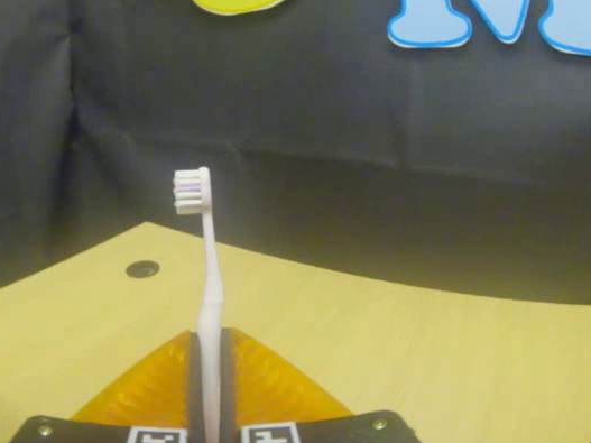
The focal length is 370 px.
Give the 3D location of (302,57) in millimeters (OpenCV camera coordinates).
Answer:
(21, -276, 496)

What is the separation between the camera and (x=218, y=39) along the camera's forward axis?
551 millimetres

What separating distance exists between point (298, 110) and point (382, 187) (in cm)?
18.4

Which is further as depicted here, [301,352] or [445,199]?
[445,199]

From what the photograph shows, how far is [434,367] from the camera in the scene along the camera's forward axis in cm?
35.2

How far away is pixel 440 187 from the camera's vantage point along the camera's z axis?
46.1cm

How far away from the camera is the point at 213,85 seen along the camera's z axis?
59.3 cm

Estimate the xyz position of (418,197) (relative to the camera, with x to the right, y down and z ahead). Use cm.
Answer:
(17.3, -3.2, 48.3)

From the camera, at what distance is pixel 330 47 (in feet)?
1.54

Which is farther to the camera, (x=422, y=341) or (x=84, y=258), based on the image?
(x=84, y=258)

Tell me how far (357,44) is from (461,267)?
1.255 ft

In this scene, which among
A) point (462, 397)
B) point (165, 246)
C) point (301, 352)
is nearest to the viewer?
point (462, 397)

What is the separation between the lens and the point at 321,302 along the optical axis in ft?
1.54

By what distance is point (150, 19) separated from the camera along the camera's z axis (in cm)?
60.2

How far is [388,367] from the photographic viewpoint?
35.8 cm

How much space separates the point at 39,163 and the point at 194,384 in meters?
0.91

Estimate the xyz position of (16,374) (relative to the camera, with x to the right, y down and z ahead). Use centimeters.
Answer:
(-29.6, 21.6, 28.6)

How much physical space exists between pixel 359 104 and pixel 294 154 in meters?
0.14

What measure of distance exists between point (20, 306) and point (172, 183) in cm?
41.6

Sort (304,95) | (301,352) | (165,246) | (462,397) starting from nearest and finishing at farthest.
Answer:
(462,397), (301,352), (304,95), (165,246)

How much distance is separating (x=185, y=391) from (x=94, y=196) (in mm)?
886

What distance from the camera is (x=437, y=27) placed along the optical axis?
376 mm

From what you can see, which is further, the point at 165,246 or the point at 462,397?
the point at 165,246
